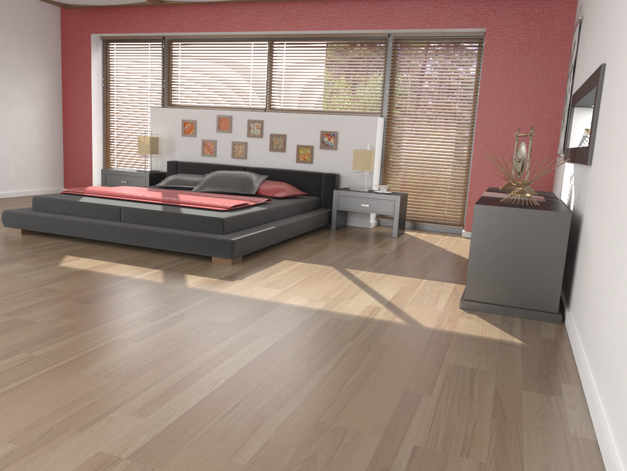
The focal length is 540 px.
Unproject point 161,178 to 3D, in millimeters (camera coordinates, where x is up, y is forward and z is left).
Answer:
(696, 6600, 1842)

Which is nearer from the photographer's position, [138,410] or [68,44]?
[138,410]

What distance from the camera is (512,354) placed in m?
2.47

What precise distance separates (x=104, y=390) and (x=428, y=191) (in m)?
4.66

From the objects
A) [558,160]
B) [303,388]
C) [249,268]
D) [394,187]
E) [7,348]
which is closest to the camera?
[303,388]

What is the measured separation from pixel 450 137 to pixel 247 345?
4.15 metres

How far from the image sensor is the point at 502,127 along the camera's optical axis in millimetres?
5453

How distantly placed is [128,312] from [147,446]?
1260 mm

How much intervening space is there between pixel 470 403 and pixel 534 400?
0.26m

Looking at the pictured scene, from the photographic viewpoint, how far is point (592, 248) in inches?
97.1

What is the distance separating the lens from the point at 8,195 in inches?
263

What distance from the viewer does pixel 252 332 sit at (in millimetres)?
2551

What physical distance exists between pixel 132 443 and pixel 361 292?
1972 millimetres

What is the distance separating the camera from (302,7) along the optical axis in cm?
600

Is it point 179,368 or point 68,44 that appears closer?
point 179,368

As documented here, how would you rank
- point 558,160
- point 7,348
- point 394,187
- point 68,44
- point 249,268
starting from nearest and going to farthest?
point 7,348
point 249,268
point 558,160
point 394,187
point 68,44

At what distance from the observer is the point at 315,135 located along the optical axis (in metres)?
6.05

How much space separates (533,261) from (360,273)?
48.3 inches

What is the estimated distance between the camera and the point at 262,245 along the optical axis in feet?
14.0

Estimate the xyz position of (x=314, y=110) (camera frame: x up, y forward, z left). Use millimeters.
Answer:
(1453, 6300, -11)

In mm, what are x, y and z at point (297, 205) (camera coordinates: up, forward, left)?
(290, 5295, 158)

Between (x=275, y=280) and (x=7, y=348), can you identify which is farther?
(x=275, y=280)

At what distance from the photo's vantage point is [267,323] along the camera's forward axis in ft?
8.82
